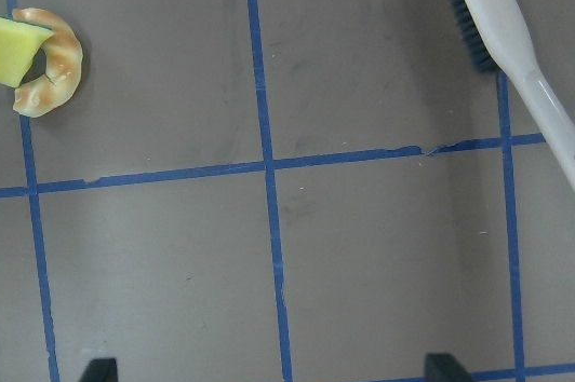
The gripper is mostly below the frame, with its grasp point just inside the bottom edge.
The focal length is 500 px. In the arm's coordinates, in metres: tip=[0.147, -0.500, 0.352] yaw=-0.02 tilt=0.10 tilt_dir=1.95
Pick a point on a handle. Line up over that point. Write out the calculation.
Handle: pixel (545, 107)
Spot straight below the gripper: (258, 241)
Gap right in the picture ≈ 0.254 m
Gap up in the picture ≈ 0.123 m
Picture right, in the arm's axes = (cos(yaw), sin(yaw)) = (cos(-0.02), sin(-0.02)) = (1.000, -0.020)
Picture up, in the arm's axes = (-sin(yaw), cos(yaw)) = (0.020, 1.000)
Move = gap right · picture right + gap up · picture up = 0.254 · (1.000, -0.020) + 0.123 · (0.020, 1.000) = (0.256, 0.118) m
New position = tip + move = (0.147, -0.500) + (0.256, 0.118) = (0.403, -0.382) m
Distance to move = √(0.256² + 0.118²) = 0.282 m
Already lined up (within 0.02 m)? 0.282 ≥ 0.02, so no
